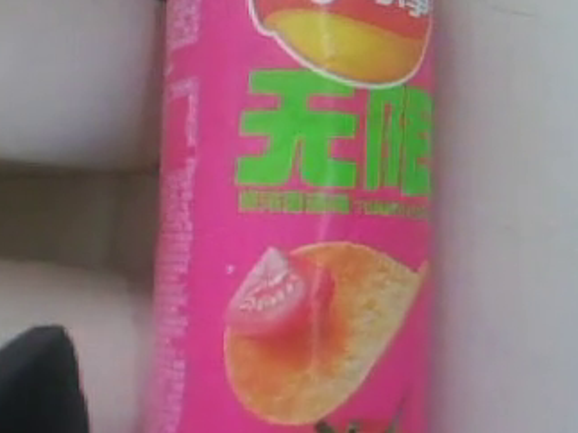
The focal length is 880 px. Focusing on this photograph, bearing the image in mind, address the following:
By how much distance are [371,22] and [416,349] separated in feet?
0.231

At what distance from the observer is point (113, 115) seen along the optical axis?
0.770 ft

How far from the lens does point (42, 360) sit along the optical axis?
0.369 feet

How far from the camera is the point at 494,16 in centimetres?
21.9

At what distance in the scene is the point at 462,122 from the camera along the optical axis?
221 mm

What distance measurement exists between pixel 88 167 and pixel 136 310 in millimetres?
46

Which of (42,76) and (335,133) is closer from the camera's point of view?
(335,133)

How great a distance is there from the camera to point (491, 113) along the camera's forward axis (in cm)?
21.6

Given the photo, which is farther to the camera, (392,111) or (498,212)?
(498,212)

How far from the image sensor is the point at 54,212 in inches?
12.01

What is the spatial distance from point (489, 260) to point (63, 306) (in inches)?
4.03

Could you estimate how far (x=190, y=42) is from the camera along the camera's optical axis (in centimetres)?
19.3

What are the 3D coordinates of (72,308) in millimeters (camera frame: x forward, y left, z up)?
(215, 51, -22)

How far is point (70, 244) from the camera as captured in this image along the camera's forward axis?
0.298m

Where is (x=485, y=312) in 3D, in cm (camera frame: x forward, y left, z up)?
(21.1, -4.8, -2.3)

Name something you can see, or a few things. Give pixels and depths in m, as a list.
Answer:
- pink chip can (308, 280): 0.180 m

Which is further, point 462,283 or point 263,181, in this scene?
point 462,283
